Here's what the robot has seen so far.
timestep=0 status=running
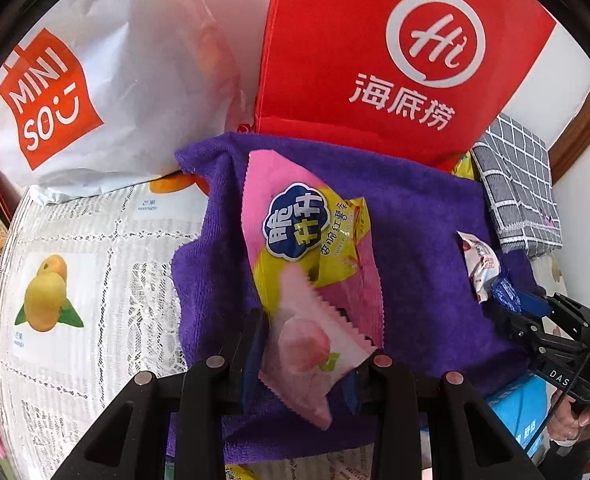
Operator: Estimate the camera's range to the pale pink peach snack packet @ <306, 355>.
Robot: 9.2 centimeters
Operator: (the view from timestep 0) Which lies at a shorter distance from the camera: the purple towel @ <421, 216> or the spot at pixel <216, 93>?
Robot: the spot at pixel <216, 93>
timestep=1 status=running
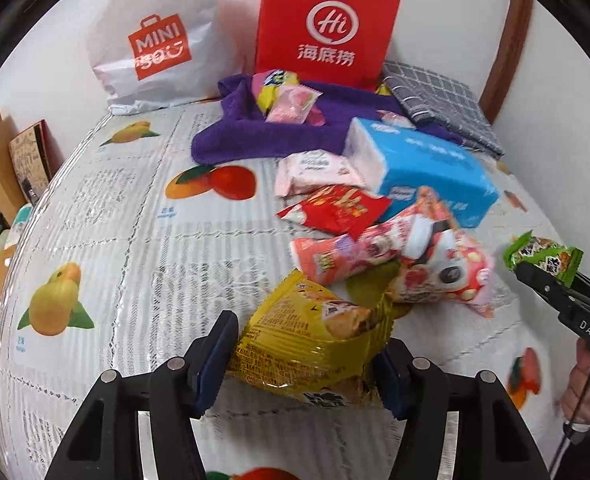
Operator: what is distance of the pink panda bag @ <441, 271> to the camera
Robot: 12.9 centimeters
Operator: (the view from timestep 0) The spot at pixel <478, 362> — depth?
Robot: 14.8 centimeters
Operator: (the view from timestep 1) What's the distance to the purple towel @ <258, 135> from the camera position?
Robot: 21.3 centimeters
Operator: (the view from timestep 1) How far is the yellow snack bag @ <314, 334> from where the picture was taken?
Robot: 8.3 centimeters
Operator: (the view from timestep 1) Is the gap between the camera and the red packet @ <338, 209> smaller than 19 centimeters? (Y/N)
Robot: Y
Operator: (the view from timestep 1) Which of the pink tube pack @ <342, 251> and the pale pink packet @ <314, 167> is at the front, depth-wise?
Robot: the pink tube pack
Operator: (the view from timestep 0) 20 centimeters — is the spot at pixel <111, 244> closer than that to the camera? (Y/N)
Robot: Y
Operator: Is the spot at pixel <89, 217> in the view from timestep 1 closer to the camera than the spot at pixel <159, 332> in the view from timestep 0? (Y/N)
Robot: N
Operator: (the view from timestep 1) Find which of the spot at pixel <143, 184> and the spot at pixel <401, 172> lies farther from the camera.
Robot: the spot at pixel <143, 184>
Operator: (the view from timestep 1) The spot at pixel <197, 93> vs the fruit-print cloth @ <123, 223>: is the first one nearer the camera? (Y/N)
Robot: N
